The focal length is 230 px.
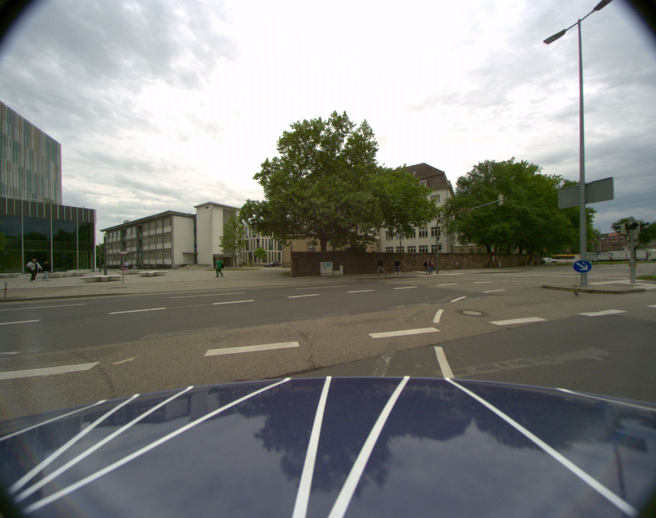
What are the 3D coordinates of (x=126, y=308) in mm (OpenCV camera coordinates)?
(-7842, 1803, 8913)

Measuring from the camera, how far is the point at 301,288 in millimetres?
14526

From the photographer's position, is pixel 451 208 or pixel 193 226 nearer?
pixel 451 208

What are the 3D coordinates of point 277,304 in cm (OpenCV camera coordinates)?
(-201, 164, 883)

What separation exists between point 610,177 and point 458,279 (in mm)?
8529

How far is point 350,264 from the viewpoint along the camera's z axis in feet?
78.0

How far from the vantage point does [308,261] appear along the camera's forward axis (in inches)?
857

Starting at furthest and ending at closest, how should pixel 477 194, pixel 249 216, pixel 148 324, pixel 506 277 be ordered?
pixel 477 194 > pixel 249 216 > pixel 506 277 > pixel 148 324

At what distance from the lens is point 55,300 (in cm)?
1133

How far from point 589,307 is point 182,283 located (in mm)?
21691

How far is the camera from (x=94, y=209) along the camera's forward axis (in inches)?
1450

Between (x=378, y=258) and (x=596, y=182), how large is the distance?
14.6m

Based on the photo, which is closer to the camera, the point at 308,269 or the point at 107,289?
the point at 107,289

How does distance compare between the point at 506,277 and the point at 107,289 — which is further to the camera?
the point at 506,277

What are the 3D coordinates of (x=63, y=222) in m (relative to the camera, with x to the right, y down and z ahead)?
(-39.50, -5.81, 34.28)

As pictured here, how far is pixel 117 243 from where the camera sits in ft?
207

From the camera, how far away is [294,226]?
26.2 meters

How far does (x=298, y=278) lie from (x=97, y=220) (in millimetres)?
39686

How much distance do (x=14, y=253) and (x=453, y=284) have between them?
52.0 metres

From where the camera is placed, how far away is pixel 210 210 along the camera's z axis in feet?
146

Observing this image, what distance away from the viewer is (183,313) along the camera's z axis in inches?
300

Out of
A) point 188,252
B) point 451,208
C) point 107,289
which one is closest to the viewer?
point 107,289

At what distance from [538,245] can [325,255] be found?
60590 mm
